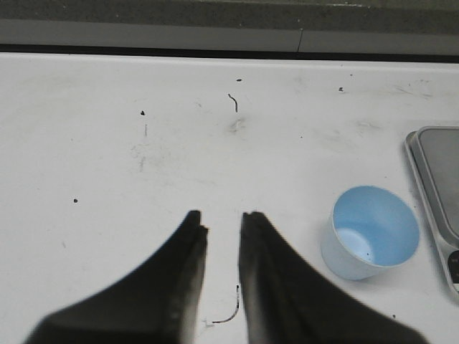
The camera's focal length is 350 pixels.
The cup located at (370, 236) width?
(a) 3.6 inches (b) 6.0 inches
(a)
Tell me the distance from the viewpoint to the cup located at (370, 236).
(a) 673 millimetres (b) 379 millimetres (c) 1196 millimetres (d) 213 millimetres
(b)
